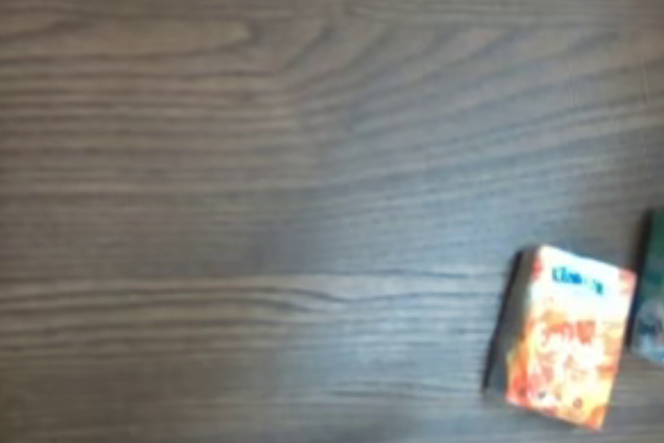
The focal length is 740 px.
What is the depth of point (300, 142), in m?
0.35
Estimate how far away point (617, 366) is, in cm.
36.8
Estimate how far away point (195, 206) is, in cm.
34.3
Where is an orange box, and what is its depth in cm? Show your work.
Location: (567, 316)
Endpoints: (540, 411), (586, 258)
Size in the image = sqrt((586 - 540)^2 + (411 - 258)^2) = 160 px
Physical size: about 7.3 cm
Depth = focal length * physical size / size in the image = 740 * 7.3 / 160 = 33.8 cm
